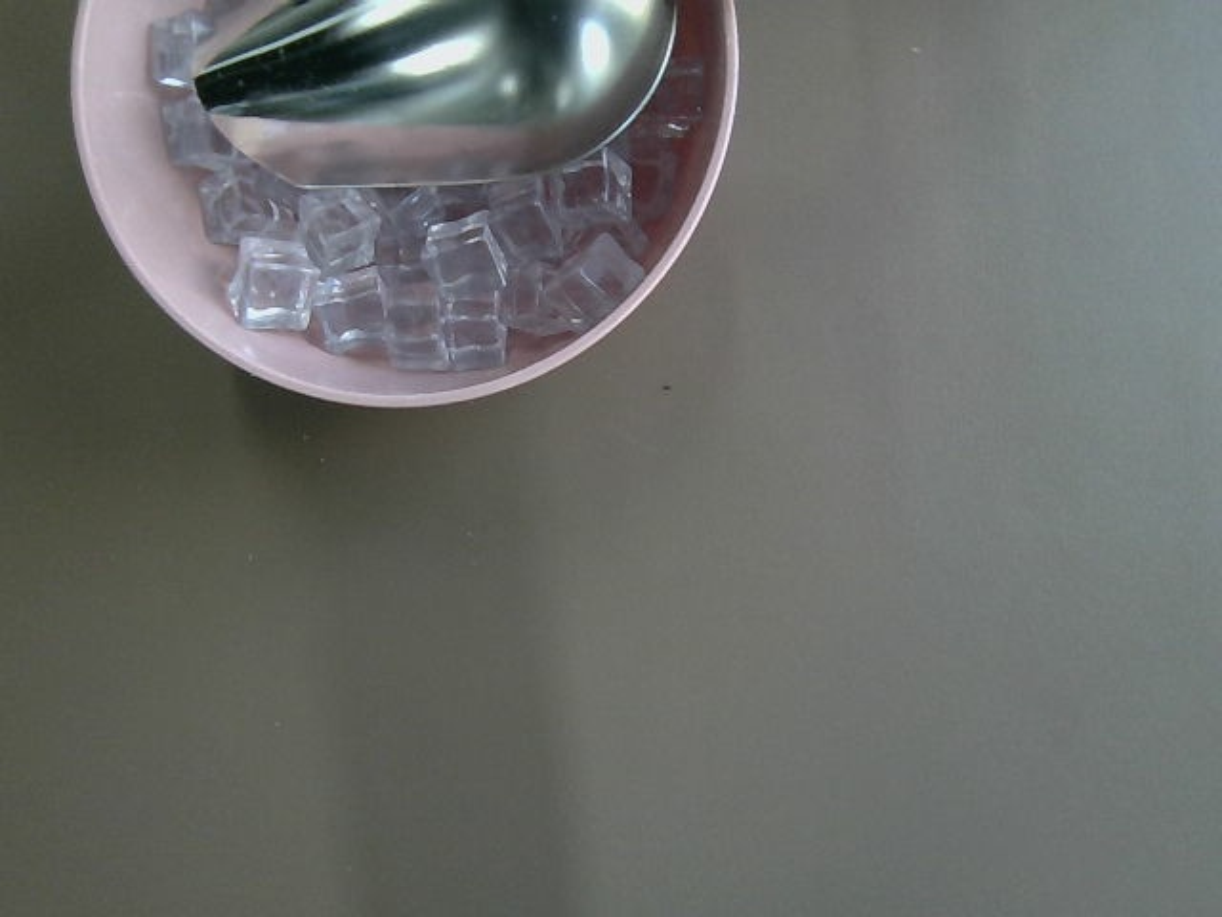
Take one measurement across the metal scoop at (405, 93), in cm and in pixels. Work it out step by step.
True span ≈ 13.8 cm
Opposite edges: (197, 93), (652, 93)
Span in pixels = 652 - 197 = 455 px
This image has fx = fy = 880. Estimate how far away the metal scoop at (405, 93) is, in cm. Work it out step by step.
Distance = focal length * true span / span in pixels = 880 * 13.8 / 455 = 26.7 cm
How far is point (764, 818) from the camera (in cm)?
35.6
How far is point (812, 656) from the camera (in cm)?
35.5
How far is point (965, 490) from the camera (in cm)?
35.3
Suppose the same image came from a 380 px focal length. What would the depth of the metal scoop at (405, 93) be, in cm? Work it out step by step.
Distance = focal length * true span / span in pixels = 380 * 13.8 / 455 = 11.5 cm
